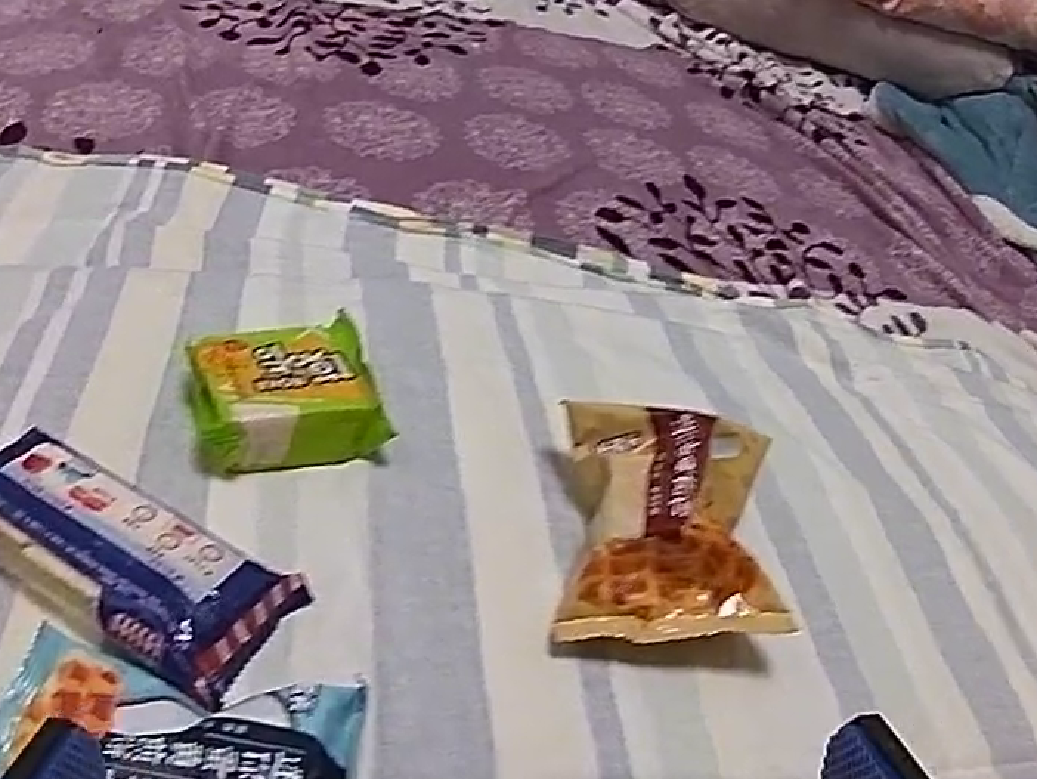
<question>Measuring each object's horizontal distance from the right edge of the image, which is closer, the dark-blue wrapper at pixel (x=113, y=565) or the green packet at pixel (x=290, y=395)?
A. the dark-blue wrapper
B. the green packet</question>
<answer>B. the green packet</answer>
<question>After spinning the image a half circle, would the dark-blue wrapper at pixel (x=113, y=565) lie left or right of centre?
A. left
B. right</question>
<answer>B. right</answer>
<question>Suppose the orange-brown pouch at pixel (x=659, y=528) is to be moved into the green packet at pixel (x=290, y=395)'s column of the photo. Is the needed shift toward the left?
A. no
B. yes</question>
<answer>B. yes</answer>
